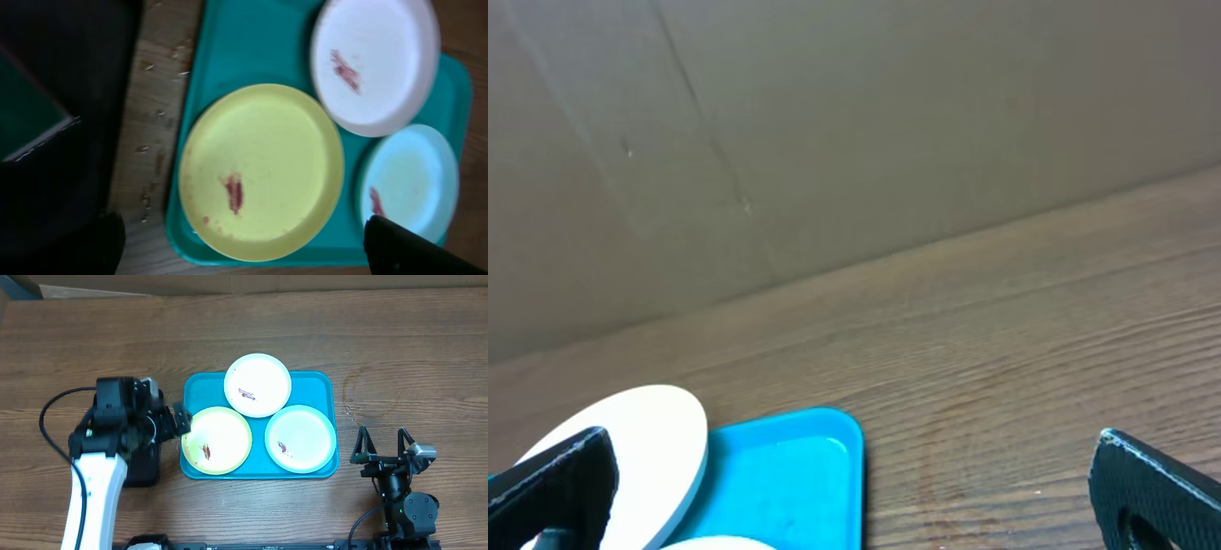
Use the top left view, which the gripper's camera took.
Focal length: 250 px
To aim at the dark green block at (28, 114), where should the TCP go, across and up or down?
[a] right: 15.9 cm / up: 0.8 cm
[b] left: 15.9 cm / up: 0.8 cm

b

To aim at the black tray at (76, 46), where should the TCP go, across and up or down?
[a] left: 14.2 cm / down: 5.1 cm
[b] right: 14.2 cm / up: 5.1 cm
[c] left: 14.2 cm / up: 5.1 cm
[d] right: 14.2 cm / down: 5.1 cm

c

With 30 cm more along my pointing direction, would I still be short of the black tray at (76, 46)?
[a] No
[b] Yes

a

